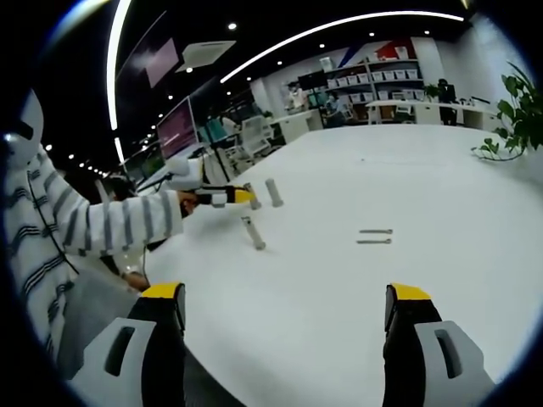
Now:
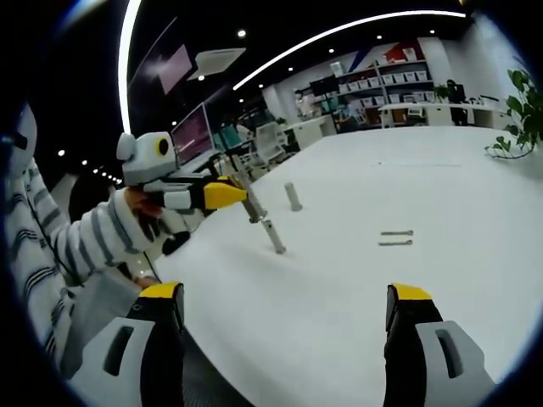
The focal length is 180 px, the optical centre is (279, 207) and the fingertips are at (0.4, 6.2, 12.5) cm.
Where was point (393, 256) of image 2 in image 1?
[372, 254]
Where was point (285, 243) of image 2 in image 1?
[265, 239]
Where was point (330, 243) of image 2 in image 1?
[309, 240]
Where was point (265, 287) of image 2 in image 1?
[245, 282]
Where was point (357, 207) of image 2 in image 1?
[337, 204]
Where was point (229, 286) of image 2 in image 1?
[211, 281]
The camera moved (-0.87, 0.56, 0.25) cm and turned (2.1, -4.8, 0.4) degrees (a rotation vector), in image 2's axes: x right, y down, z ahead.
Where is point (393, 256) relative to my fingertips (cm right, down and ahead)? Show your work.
Same point in image 1: (372, 254)
Lens distortion: too large to triangulate
Depth by eye ≈ 20.0 cm
Right of the camera ≈ 15.1 cm
Down from the camera ≈ 6.5 cm
From the fingertips = (right, down, depth) - fingertips = (15.1, 6.5, 20.0) - (0.4, 6.2, 12.5) = (14.7, 0.3, 7.5) cm
Would closing now pinch that exact spot? no
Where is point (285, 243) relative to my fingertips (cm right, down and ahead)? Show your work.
Same point in image 1: (265, 239)
Lens distortion: small
With the camera's turn undone = (265, 239) rotated by (-2.1, 4.8, -0.4) degrees = (280, 246)
Disparity in x = 280 - 285 = -5 px, too small to triangulate
Depth by eye ≈ 31.8 cm
Right of the camera = (x - centre x) · depth / focal length = (285 - 279) · 31.8 / 180 = 1.1 cm
Down from the camera = (y - centre y) · depth / focal length = (243 - 207) · 31.8 / 180 = 6.4 cm
From the fingertips = (right, down, depth) - fingertips = (1.1, 6.4, 31.8) - (0.4, 6.2, 12.5) = (0.7, 0.2, 19.3) cm
Would closing now pinch that exact spot? no
